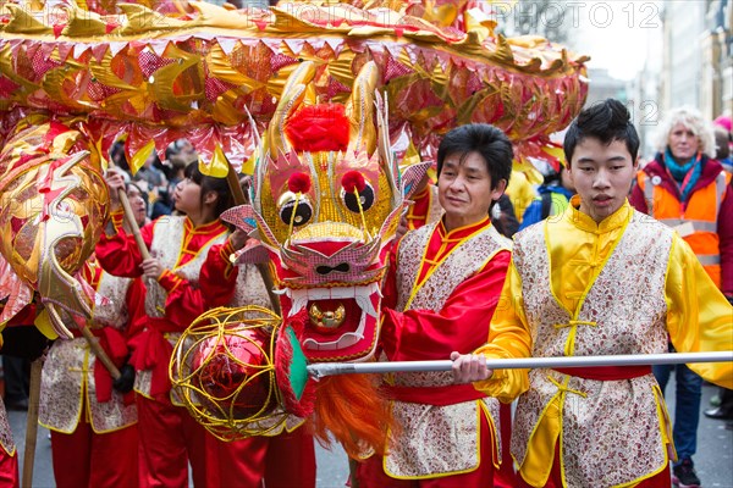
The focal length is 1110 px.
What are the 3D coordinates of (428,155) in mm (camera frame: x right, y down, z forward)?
(233, -335, 4184)

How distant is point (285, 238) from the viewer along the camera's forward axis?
320 cm

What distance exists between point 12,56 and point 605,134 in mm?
1926

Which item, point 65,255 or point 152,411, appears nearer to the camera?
point 65,255

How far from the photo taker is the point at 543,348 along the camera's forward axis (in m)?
3.30

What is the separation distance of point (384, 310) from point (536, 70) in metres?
1.28

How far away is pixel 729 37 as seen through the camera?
64.1 ft

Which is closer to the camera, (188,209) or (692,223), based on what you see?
(188,209)

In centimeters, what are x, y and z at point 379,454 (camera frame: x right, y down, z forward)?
(4, 69, 363)

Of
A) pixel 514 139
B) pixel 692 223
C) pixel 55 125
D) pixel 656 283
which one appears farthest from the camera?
pixel 692 223

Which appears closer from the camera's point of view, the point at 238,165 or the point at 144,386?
the point at 238,165

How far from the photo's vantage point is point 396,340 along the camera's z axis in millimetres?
3453

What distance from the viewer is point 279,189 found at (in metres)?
3.20

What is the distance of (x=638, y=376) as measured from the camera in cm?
321

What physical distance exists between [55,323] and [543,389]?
1466 mm

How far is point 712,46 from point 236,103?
1096 inches

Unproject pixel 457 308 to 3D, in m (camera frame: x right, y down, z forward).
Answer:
(0.29, 0.21, 3.57)

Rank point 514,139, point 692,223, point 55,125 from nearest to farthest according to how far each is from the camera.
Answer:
1. point 55,125
2. point 514,139
3. point 692,223

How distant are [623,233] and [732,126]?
7159 mm

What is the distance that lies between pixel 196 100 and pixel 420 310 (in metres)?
1.02

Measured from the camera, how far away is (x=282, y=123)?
3.27m

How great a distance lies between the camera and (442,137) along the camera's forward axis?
13.3 feet

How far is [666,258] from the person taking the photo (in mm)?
3178
